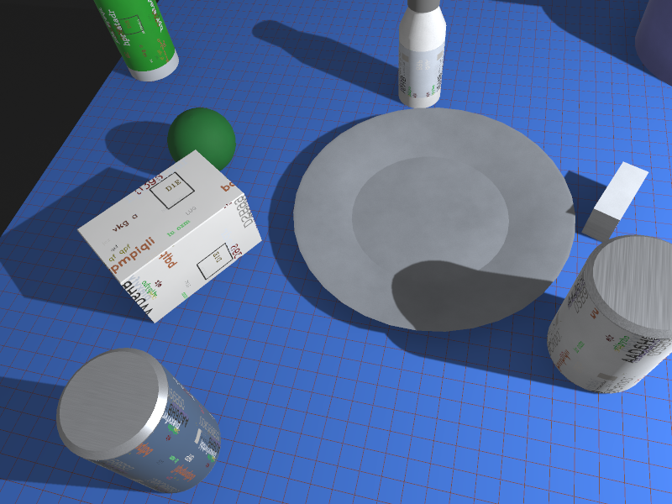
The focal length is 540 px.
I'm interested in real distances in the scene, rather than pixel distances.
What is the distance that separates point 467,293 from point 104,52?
5.505ft

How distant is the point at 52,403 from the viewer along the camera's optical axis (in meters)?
0.444

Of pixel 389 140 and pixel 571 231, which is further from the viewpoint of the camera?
pixel 389 140

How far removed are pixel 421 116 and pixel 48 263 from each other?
0.396m

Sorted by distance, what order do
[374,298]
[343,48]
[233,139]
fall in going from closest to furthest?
[374,298], [233,139], [343,48]

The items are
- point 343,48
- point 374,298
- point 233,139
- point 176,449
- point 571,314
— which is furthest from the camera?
point 343,48

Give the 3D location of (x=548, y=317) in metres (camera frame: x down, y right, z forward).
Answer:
(0.053, 0.175, 0.444)

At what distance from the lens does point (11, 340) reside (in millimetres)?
480

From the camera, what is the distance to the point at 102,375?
0.321m

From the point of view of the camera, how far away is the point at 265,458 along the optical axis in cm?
40.5

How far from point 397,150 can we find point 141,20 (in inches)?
12.47

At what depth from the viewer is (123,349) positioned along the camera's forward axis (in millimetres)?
332

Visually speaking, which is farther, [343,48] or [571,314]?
[343,48]

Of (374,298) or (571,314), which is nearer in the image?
(571,314)

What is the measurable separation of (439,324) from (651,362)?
14.6 cm

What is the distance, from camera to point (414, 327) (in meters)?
0.429

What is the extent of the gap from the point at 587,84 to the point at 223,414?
0.499 meters

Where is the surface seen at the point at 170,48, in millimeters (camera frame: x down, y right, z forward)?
(-242, -197, 643)

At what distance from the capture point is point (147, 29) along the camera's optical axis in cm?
60.3

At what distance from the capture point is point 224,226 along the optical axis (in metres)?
0.460

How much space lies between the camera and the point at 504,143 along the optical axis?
0.529 metres

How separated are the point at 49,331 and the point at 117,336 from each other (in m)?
0.064

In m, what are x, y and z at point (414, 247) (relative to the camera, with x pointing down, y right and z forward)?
(-0.004, 0.071, 0.488)
